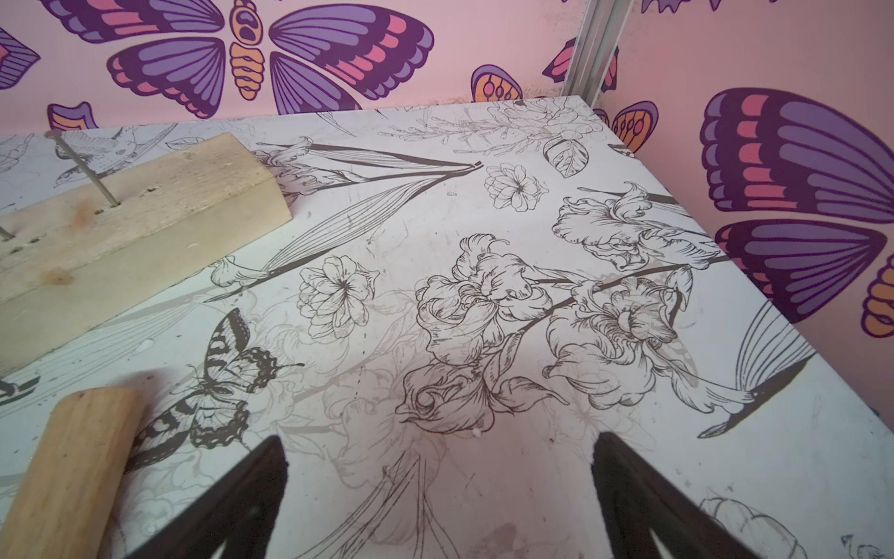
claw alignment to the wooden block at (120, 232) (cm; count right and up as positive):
-19.8, 2.3
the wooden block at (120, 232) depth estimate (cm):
19.4
